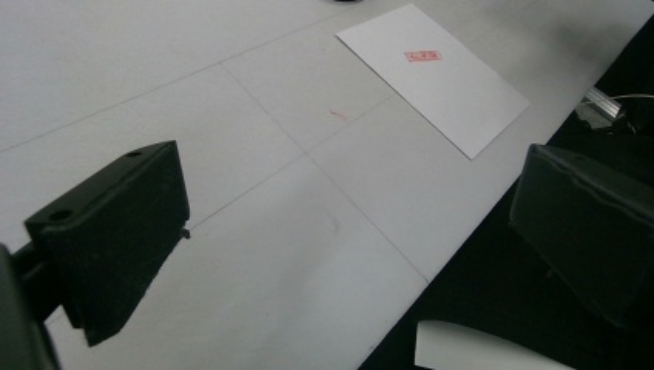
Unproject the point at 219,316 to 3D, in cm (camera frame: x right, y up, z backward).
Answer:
(-5.0, -6.3, -15.7)

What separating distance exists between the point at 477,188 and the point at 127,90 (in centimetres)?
23.8

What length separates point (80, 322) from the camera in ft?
0.195

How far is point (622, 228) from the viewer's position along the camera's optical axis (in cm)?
6.3

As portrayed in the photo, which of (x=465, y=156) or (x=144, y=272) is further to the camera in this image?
(x=465, y=156)

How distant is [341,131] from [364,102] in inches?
1.40

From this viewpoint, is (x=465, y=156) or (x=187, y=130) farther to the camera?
(x=465, y=156)

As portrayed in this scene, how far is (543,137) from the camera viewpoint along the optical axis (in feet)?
0.904

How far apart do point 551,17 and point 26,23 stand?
0.481m

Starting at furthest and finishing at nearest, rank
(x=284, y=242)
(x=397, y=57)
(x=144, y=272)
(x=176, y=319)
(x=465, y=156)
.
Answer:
(x=397, y=57), (x=465, y=156), (x=284, y=242), (x=176, y=319), (x=144, y=272)

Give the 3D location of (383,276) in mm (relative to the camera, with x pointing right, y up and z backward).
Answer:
(32, -52, -186)

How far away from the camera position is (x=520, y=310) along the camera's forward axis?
0.214m

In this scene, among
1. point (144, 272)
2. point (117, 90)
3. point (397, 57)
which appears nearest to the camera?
point (144, 272)

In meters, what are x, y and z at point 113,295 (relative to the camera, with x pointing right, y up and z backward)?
(-0.041, -0.021, -0.064)

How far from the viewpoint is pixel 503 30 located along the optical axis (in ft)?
1.112

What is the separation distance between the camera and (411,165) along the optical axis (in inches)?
8.98

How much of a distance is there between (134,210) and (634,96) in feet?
3.461

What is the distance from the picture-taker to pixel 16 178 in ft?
0.541

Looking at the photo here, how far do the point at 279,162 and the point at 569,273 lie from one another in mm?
158

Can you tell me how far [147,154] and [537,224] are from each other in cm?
9.6

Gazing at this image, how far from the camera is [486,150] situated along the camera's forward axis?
0.827 ft

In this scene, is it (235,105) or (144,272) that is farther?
(235,105)

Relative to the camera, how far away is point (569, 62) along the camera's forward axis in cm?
34.0
